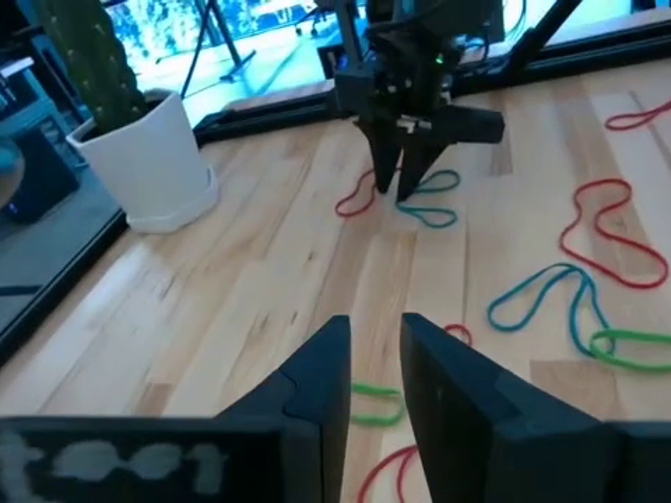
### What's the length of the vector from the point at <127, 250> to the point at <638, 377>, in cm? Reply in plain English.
About 53.5 cm apart.

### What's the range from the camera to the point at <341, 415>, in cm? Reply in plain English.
Looks like 7.1 cm.

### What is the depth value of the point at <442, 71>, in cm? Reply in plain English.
The camera is 39.8 cm from the point at <442, 71>.

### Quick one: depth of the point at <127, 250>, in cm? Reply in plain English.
56.2 cm, roughly.

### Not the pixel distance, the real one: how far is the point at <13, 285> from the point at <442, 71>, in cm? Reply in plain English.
Estimated: 274.2 cm.

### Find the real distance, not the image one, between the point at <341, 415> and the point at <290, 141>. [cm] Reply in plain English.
About 64.1 cm, straight-line.

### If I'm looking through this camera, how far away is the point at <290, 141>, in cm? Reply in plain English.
Somewhere near 68.0 cm.

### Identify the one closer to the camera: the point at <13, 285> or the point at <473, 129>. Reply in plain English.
I'd say the point at <473, 129>.

